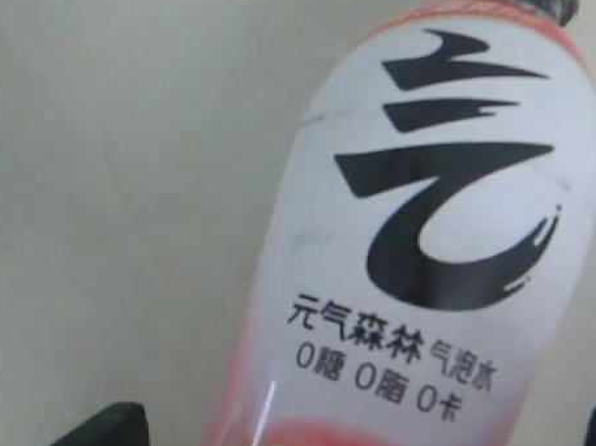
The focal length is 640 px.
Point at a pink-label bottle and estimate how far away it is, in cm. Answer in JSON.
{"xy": [433, 312], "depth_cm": 11.0}
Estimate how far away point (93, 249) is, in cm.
18.5
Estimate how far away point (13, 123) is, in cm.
19.6
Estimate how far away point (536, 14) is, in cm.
12.9
